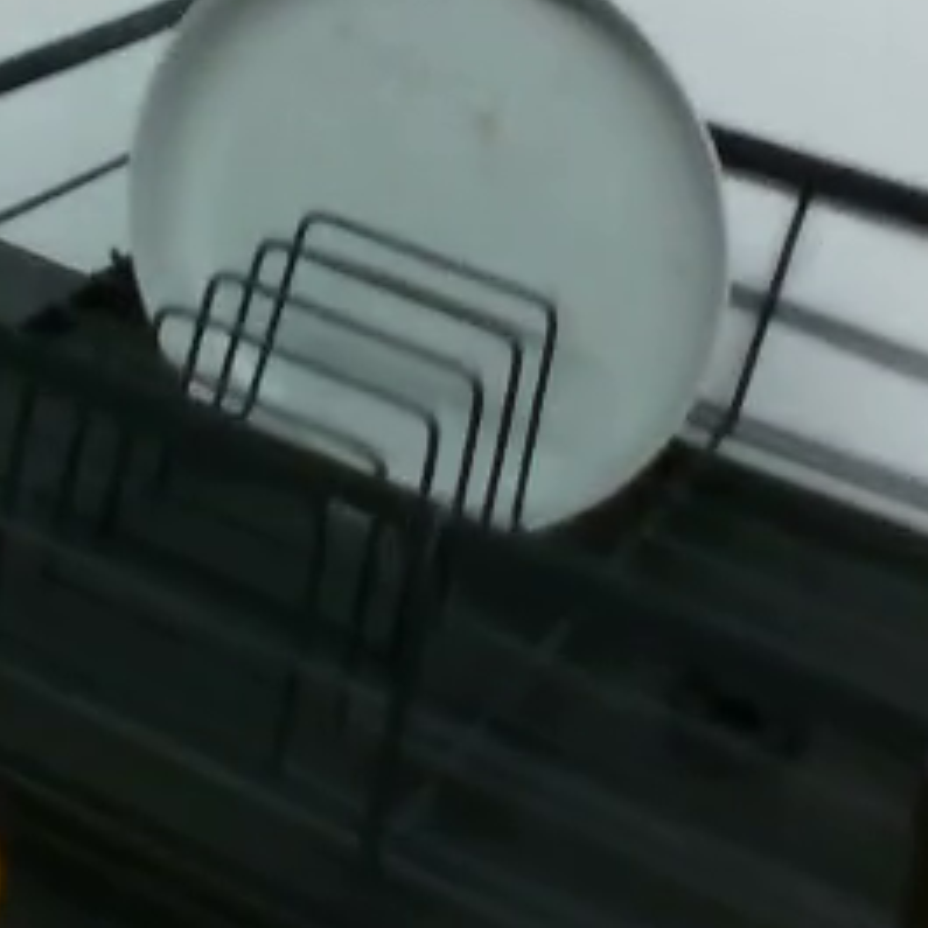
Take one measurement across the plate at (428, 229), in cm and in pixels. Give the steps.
Physical span ~ 18.6 cm
Edges: (153, 83), (720, 324)
Span in the image = sqrt((720 - 153)**2 + (324 - 83)**2) = 616 px
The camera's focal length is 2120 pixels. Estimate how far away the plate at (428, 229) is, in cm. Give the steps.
Distance from the camera = focal length * physical span / span in the image = 2120 * 18.6 / 616 = 64.0 cm
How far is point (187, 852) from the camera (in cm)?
50.1
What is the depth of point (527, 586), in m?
0.431
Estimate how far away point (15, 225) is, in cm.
83.4
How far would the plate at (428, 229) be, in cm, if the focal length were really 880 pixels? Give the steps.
Distance from the camera = focal length * physical span / span in the image = 880 * 18.6 / 616 = 26.6 cm
